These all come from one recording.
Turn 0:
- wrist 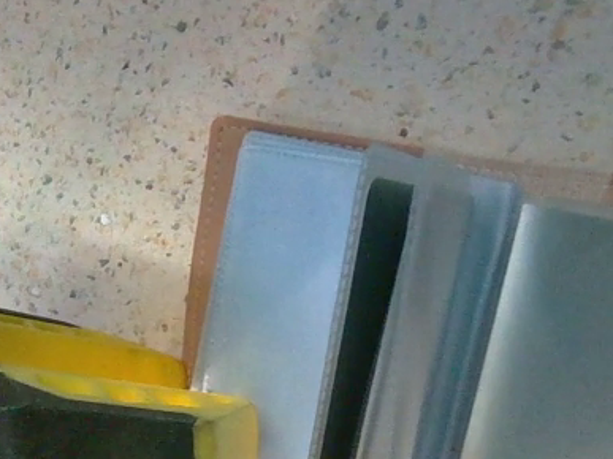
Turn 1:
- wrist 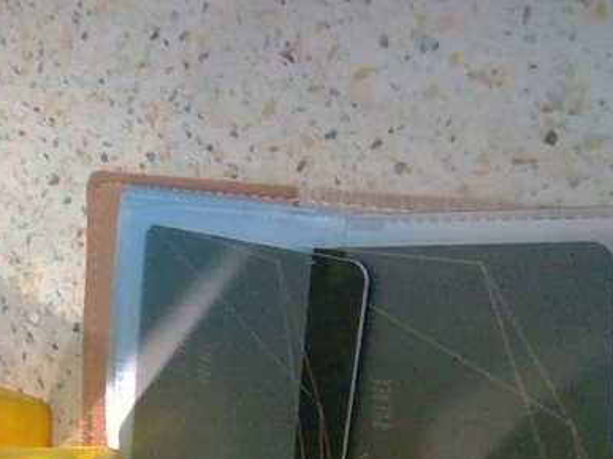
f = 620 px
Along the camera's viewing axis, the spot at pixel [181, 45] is 14.2 cm out.
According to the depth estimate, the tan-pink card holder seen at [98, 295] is 15.3 cm from the camera.
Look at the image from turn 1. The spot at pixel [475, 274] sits 8.8 cm from the camera.
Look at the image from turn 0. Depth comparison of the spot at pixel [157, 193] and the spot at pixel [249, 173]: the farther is the spot at pixel [157, 193].
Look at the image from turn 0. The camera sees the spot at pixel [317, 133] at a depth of 15.9 cm.
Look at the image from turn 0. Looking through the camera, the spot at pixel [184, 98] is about 18.2 cm away.
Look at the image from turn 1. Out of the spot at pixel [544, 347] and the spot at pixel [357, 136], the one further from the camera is the spot at pixel [357, 136].
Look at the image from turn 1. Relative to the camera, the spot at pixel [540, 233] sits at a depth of 9.2 cm.
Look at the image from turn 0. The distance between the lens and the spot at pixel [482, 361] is 12.0 cm.
